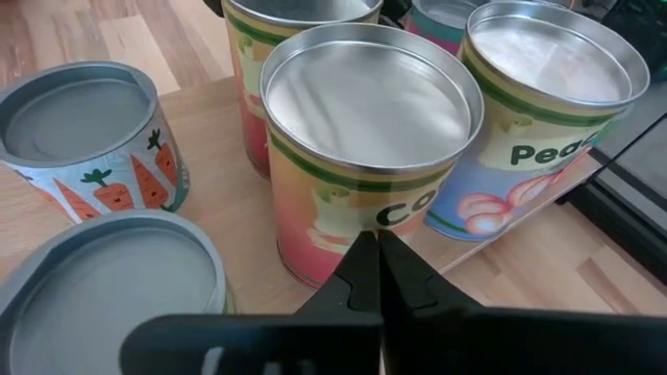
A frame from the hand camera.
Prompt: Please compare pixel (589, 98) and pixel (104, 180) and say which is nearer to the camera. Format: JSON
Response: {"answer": "pixel (589, 98)"}

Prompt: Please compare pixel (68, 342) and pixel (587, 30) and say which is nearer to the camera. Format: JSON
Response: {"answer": "pixel (68, 342)"}

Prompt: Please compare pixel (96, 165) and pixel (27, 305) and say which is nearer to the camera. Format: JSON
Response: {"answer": "pixel (27, 305)"}

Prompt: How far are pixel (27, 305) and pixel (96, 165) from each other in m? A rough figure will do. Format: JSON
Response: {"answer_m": 0.05}

